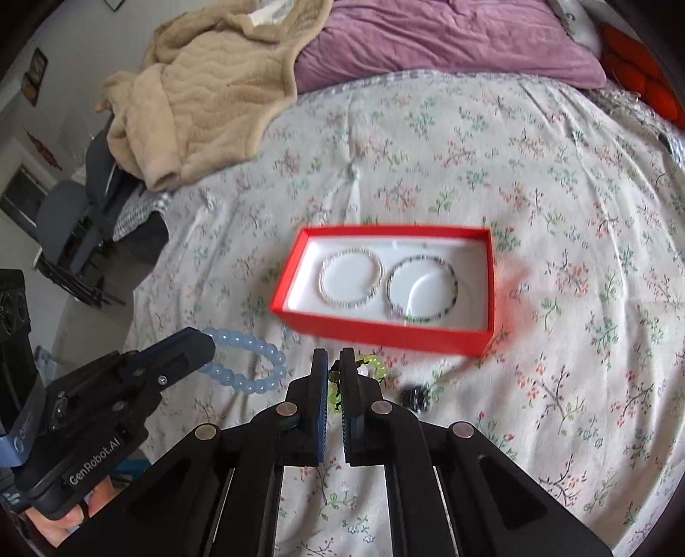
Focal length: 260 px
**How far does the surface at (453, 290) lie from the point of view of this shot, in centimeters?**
22.2 centimeters.

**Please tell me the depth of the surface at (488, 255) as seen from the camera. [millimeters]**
210 millimeters.

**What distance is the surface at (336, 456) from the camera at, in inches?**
8.7 inches.

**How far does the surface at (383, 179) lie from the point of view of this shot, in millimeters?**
363 millimeters.

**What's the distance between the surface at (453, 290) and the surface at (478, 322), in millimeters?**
39 millimeters.

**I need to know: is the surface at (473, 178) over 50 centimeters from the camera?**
No.

